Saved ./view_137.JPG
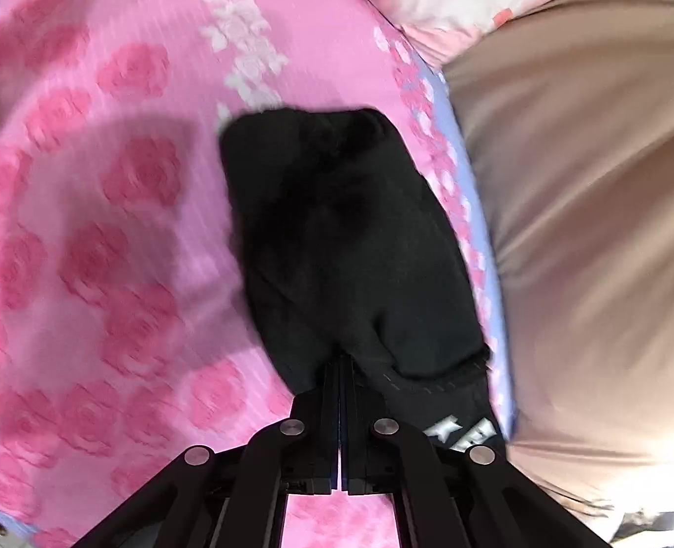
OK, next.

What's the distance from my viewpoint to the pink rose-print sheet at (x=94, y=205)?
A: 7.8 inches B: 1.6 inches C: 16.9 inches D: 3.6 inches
D
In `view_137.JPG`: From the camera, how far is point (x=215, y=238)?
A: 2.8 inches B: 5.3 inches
B
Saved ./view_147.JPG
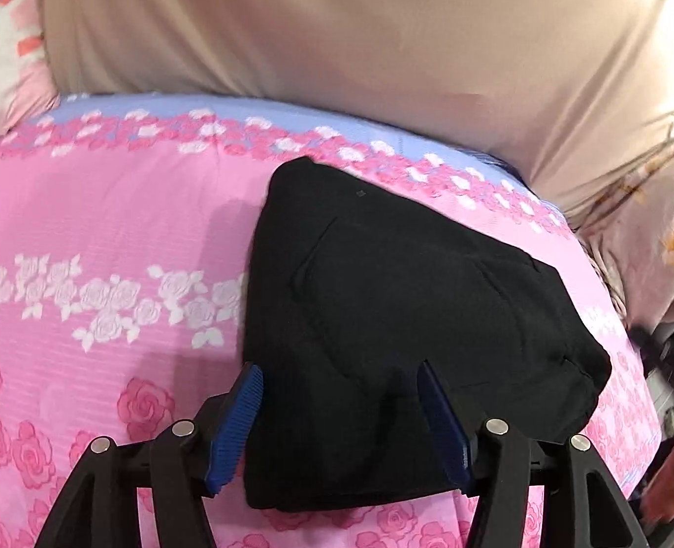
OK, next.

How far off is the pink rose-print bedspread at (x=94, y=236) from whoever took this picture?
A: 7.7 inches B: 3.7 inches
A
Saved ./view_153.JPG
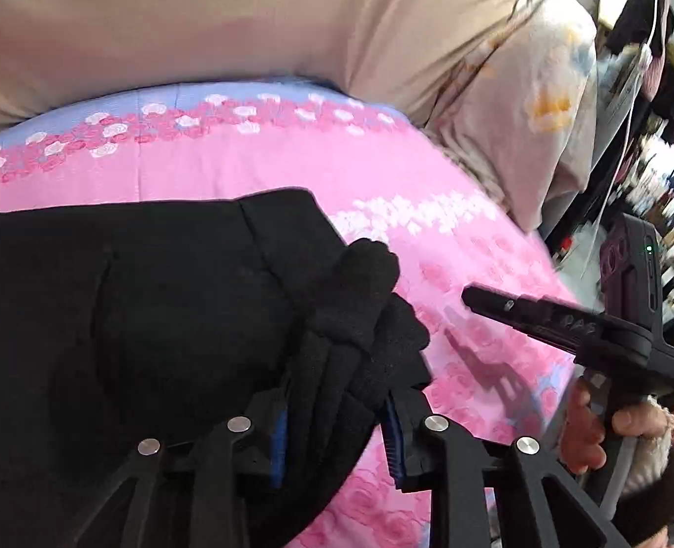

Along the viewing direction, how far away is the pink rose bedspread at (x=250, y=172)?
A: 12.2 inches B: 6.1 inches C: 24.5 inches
A
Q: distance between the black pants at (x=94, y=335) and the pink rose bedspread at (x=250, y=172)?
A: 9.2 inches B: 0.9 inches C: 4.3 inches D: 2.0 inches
A
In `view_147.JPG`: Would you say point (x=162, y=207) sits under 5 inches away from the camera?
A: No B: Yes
A
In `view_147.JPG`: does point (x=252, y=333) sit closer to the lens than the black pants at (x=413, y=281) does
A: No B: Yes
B
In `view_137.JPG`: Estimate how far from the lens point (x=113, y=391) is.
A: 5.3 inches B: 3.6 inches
B
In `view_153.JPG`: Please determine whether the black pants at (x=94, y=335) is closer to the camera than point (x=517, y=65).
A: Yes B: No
A
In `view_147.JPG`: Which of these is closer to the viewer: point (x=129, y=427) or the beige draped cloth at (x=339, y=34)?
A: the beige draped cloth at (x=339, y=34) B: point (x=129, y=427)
B
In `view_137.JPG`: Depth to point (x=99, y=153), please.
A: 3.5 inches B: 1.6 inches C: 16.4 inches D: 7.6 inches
A
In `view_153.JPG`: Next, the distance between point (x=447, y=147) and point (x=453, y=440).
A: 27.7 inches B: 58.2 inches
A
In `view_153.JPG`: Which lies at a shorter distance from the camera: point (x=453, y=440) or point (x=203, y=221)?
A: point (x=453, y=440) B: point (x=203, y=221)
A
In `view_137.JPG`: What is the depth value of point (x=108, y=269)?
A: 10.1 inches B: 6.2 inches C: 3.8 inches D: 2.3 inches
C
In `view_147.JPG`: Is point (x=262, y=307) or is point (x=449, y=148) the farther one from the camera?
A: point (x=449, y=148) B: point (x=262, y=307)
A
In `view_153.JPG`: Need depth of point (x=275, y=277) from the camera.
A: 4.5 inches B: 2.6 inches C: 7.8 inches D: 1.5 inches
C
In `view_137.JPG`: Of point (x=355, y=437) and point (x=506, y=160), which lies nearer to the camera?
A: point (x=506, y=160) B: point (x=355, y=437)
B
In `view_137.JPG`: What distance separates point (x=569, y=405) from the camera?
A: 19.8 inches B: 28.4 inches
A
